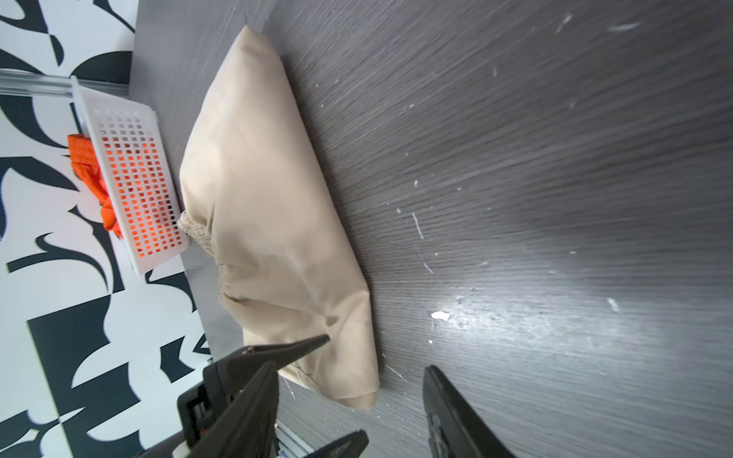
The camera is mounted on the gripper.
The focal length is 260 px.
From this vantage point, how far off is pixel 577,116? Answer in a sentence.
In camera coordinates, pixel 577,116 has a depth of 10.0 centimeters.
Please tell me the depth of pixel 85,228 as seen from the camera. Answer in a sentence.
Pixel 85,228 is at a depth of 61.8 centimeters.
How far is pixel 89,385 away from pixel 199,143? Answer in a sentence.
The straight-line distance between pixel 89,385 and pixel 199,143 is 70.4 centimeters.
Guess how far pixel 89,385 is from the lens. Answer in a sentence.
From the viewpoint of this photo, pixel 89,385 is 58.9 centimeters away.
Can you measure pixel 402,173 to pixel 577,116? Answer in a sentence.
The 3D distance between pixel 402,173 and pixel 577,116 comes to 8.3 centimeters.
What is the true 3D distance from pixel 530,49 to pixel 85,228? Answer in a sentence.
Going straight from pixel 530,49 to pixel 85,228 covers 87.9 centimeters.
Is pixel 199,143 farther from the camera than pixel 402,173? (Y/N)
Y
